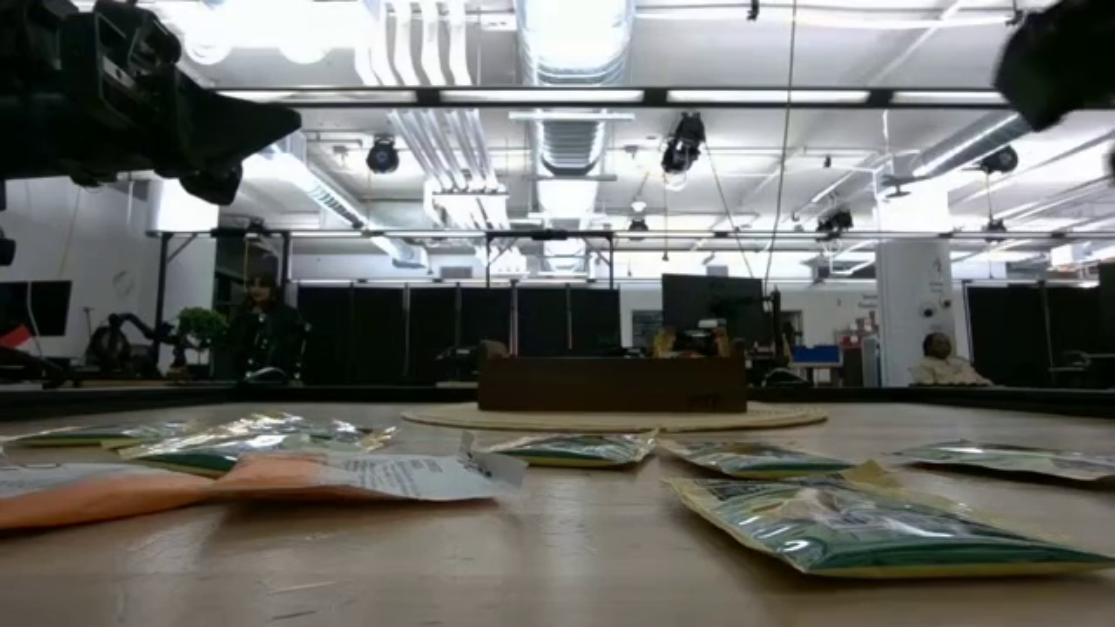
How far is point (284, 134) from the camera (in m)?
0.415
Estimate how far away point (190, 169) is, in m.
0.428
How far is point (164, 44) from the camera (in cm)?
41.4
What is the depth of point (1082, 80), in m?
0.233
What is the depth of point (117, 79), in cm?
33.8
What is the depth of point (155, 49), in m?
0.407
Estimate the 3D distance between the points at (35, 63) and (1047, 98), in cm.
58.9
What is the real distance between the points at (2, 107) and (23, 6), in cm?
7.6
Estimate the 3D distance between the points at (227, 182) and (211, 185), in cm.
3.6
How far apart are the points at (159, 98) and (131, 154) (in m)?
0.042
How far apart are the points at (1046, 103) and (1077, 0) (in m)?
0.042
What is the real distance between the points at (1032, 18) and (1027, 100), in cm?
3.8
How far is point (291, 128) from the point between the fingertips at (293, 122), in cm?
0.6
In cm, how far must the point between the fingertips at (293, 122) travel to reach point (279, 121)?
1.0
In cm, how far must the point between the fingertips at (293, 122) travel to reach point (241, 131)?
3.5
